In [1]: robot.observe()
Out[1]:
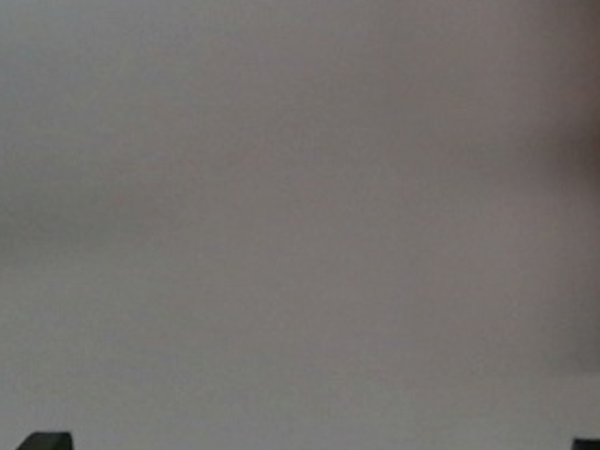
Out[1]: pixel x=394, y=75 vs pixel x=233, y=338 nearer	pixel x=394, y=75
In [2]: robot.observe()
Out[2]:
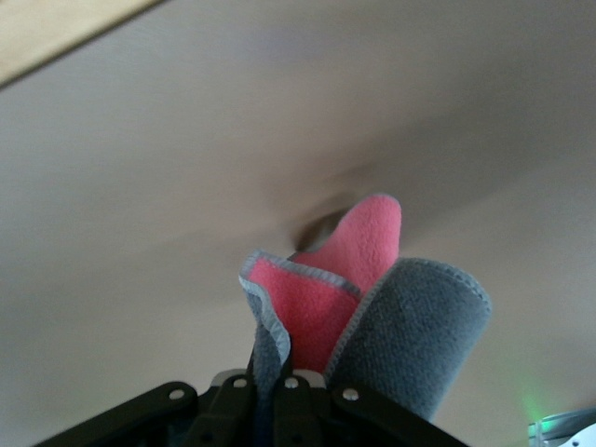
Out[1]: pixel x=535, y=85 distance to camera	46.8 cm
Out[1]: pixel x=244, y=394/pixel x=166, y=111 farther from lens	pixel x=244, y=394
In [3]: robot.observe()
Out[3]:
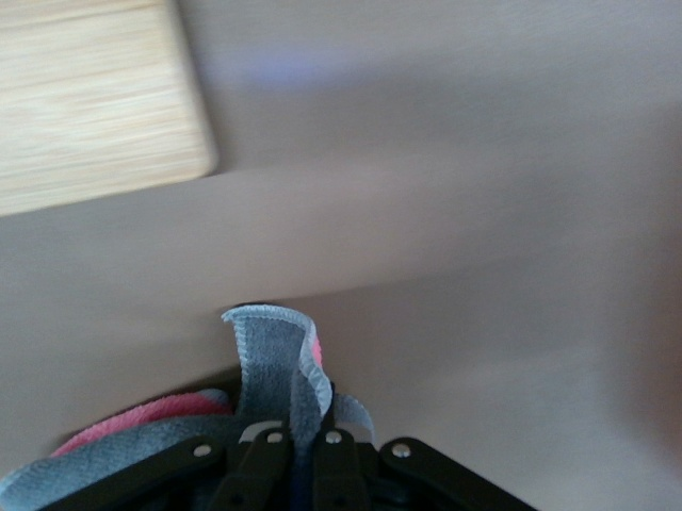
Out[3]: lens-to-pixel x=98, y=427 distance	18.8 cm
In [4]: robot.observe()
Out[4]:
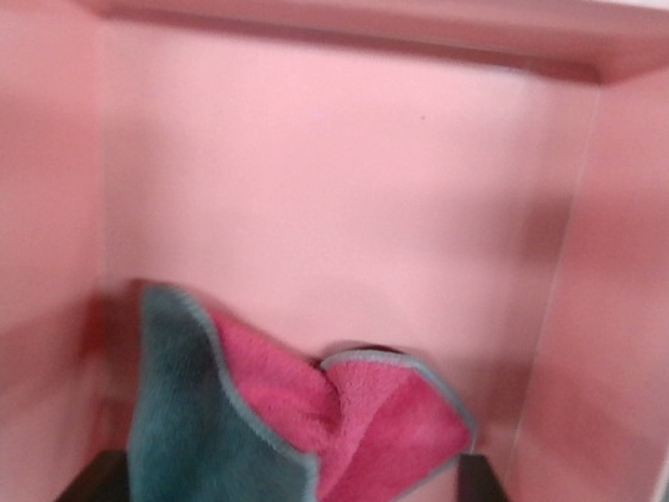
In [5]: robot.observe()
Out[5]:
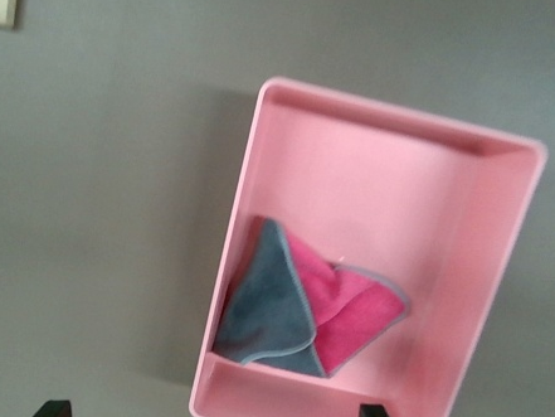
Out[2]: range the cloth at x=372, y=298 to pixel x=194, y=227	17.5 cm
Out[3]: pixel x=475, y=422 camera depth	22.3 cm
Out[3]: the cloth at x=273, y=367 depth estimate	17.9 cm
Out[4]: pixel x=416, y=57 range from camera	24.8 cm
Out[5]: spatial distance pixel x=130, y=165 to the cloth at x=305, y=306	23.8 cm
